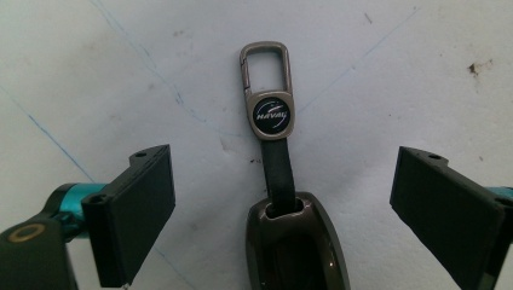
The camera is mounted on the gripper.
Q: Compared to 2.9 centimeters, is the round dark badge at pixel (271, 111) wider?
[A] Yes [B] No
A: [B] No
